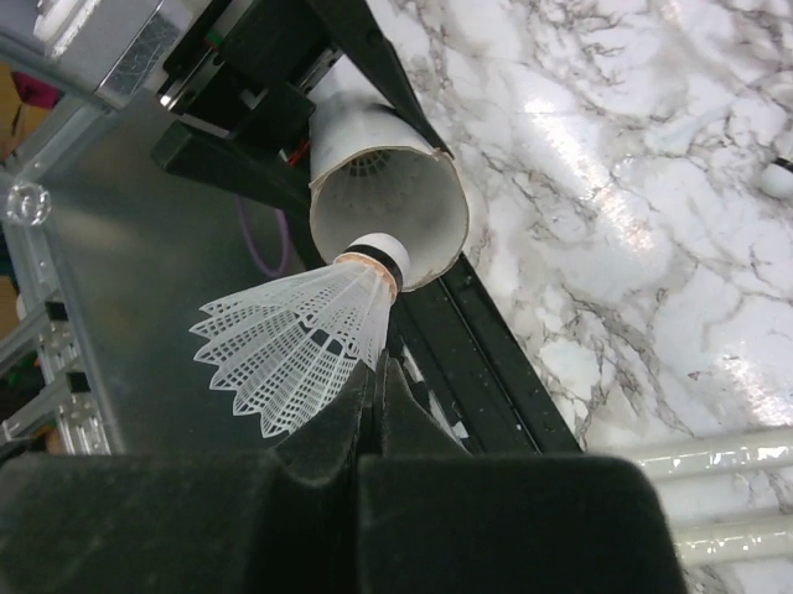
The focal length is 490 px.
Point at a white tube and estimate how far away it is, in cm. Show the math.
Location: (766, 537)
Endpoints: (732, 523), (735, 560)
Span in pixels = sqrt((735 - 732)**2 + (560 - 523)**2) = 37 px
Actual span ~ 2.7 cm
Distance = focal length * actual span / span in pixels = 490 * 2.7 / 37 = 35.8 cm
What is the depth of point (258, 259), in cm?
56.9
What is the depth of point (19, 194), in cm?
73.2
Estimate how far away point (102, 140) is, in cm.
71.2
